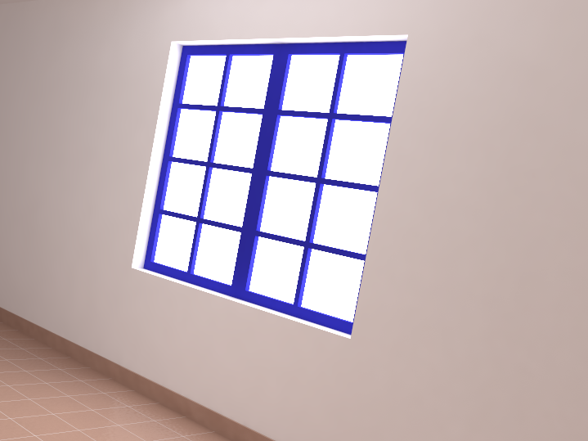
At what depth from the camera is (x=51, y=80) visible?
5.35 meters

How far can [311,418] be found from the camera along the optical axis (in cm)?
349

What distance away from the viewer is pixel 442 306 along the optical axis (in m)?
3.12

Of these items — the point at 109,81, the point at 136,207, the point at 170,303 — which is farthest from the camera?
the point at 109,81

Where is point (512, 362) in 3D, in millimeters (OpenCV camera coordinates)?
(860, 562, 2901)

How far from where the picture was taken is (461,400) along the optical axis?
3.02m

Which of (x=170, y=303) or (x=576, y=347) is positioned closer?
(x=576, y=347)

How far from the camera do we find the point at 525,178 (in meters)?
2.95

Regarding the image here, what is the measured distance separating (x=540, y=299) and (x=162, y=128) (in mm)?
2596

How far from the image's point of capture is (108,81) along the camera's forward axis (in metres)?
4.88

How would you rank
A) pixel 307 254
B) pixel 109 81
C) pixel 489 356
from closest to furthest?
pixel 489 356, pixel 307 254, pixel 109 81

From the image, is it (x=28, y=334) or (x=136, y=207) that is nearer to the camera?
(x=136, y=207)

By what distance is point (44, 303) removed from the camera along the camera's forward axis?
16.8 ft

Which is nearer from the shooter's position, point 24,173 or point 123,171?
point 123,171

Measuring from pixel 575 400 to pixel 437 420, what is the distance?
59 centimetres

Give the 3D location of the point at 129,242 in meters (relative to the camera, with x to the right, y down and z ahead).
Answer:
(-1.04, 0.14, 4.55)

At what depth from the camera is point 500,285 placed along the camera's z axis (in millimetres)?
2969

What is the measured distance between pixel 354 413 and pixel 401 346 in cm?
40

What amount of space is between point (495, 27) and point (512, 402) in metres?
1.54

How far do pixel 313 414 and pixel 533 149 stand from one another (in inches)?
62.5

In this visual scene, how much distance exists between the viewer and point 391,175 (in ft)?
11.0

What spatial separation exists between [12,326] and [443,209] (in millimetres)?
3603

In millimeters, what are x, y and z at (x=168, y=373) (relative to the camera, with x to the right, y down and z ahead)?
(-729, 891, 4185)
